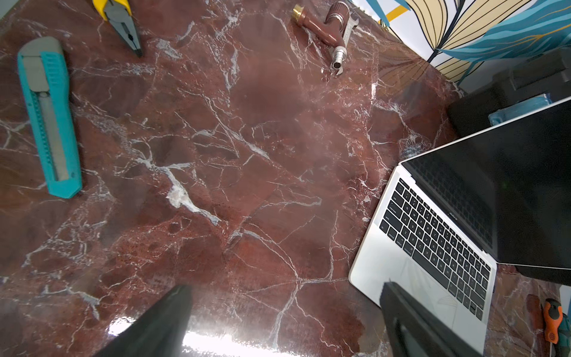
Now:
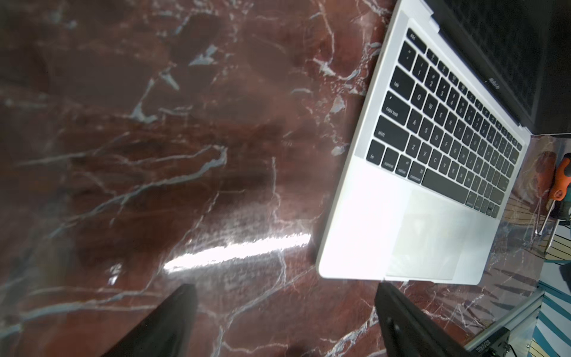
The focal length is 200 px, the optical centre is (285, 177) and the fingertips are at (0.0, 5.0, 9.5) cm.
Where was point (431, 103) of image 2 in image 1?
[414, 213]
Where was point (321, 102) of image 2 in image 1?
[360, 195]
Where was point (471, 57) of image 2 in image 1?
[436, 199]
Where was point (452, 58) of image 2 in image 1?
[424, 196]
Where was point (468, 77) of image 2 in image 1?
[435, 208]
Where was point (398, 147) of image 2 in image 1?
[397, 229]
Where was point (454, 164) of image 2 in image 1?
[434, 256]
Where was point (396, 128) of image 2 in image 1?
[395, 218]
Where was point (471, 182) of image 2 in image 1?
[450, 275]
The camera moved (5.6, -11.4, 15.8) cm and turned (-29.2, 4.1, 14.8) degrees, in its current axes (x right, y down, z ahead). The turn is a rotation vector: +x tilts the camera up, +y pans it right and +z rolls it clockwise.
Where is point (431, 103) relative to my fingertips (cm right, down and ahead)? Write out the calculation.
In image 1: (414, 213)
Lens distortion: small
Corrected for the turn = (414, 213) rotated by (29.2, -4.1, -14.8) degrees = (396, 75)
Shift in x = 396 - 431 = -35 px
Pixels from centre = 396 - 285 = 111 px
Depth = (focal length * move right - pixels from centre * move ahead) / shift = (200 * 5.6 - 111 * 15.8) / (-35) = (1120 - 1753.8) / (-35) = -633.8 / (-35) = 18.1 cm
Right of the camera: about 13.3 cm
Down from the camera: about -6.2 cm
From the fingertips = (right, down, depth) - fingertips = (13.3, -6.2, 18.1) - (0.0, 5.0, 9.5) = (13.3, -11.2, 8.6) cm
Between the fingers? no
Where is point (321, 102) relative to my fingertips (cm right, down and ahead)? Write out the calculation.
In image 1: (360, 195)
Lens distortion: small, but non-square pixels can throw off triangulation
Depth by eye: about 14.1 cm
Right of the camera: about 2.6 cm
Down from the camera: about -4.9 cm
From the fingertips = (right, down, depth) - fingertips = (2.6, -4.9, 14.1) - (0.0, 5.0, 9.5) = (2.6, -9.9, 4.6) cm
Between the fingers? no
